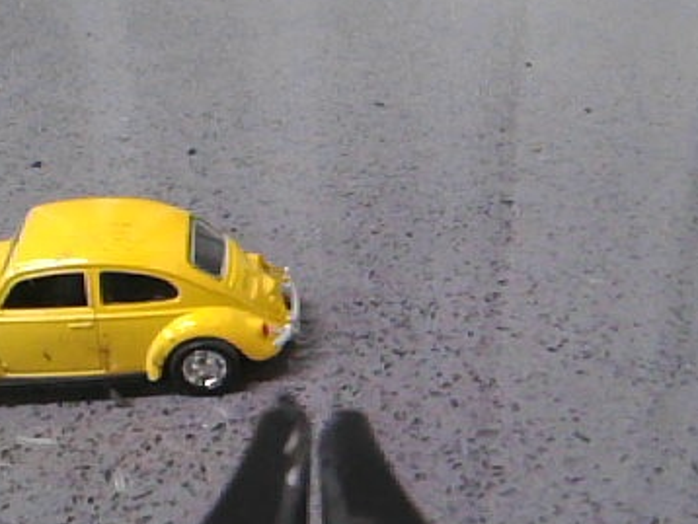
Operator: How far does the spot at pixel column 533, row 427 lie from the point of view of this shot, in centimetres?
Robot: 23.6
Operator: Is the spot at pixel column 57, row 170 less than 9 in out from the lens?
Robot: no
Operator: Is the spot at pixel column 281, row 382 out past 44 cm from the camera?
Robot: no
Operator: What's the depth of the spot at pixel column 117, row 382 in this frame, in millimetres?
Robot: 245
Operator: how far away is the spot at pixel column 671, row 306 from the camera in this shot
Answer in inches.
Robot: 11.1
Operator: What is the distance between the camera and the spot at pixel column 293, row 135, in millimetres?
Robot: 391
